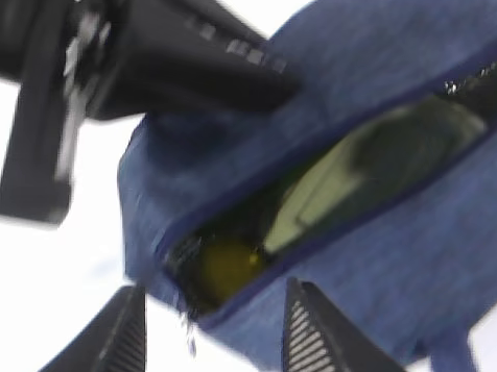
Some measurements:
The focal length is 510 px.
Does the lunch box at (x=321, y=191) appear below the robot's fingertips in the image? No.
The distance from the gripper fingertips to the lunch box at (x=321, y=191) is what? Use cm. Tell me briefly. The lunch box at (x=321, y=191) sits 8.1 cm from the gripper's fingertips.
